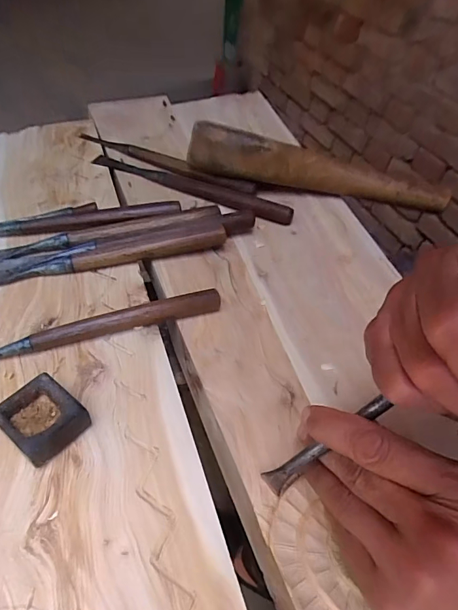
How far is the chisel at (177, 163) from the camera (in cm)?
51.0
